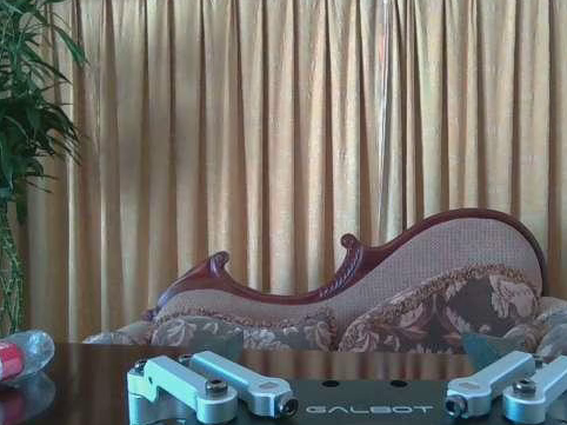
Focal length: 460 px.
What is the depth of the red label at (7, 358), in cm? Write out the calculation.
Real span ≈ 5.0 cm
Endpoints: (1, 340), (14, 375)
Span in pixels = √((14 − 1)² + (375 − 340)²) = 37 px
Distance = focal length × real span / span in pixels = 460 × 5.0 / 37 = 62.2 cm
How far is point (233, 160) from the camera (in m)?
2.552
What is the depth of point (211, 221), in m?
2.590
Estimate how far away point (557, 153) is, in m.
2.420
